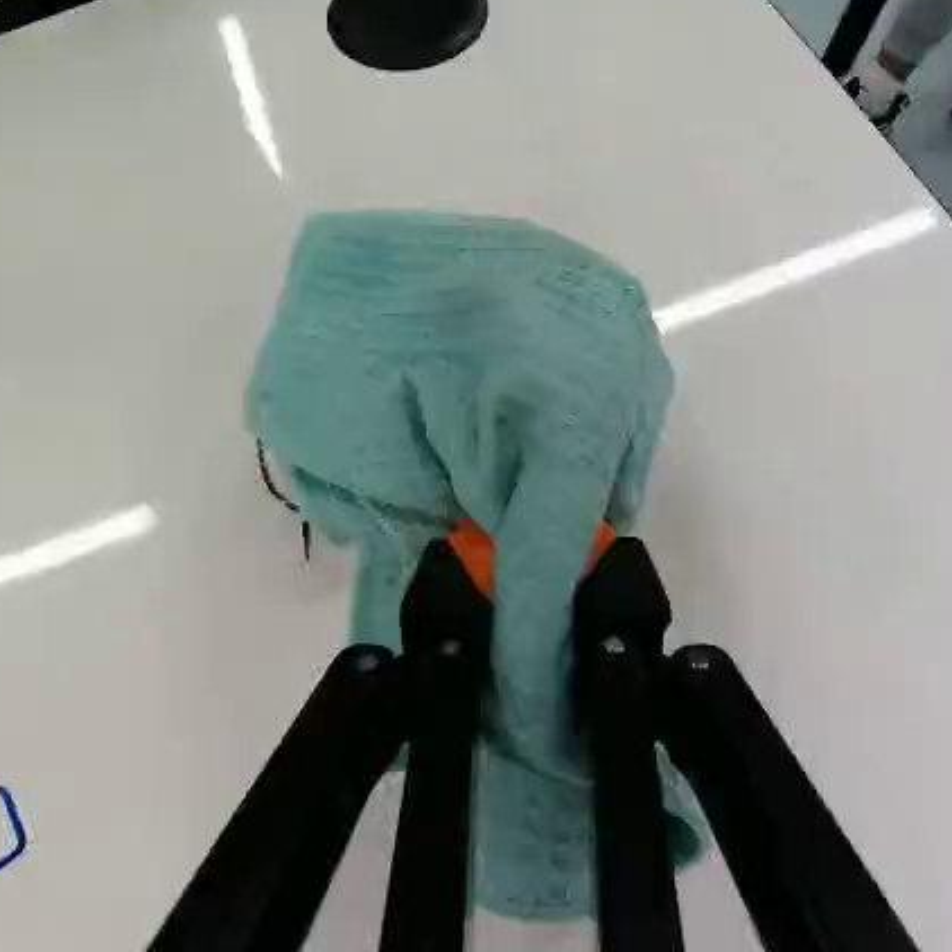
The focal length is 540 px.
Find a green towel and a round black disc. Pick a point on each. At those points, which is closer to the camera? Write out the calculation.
Green towel: pixel (459, 366), depth ≈ 15.2 cm
Round black disc: pixel (404, 14), depth ≈ 30.0 cm
Depths: 15.2 < 30.0
Closer: green towel
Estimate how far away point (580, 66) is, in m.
0.289
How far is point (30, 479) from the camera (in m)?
0.221
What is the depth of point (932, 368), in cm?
23.4
